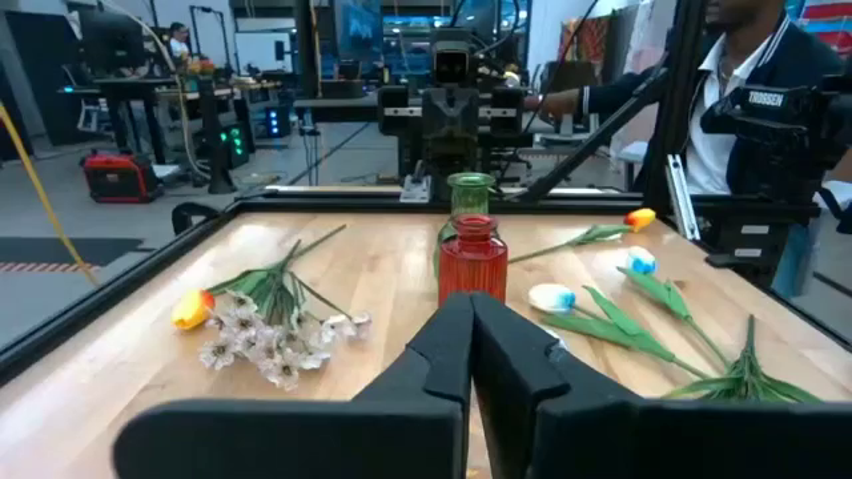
Swinging the camera to the right, is the leaf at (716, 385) lost from view later or earlier than the middle of the current shot?
Later
Should a rope on the leaf be pulled leftwards to centre it in the frame?
Yes
Calling sorted(objects, key=lambda o: o.y) on pixel coordinates with y pointing down, which is first, the leaf or the red vase?
The red vase
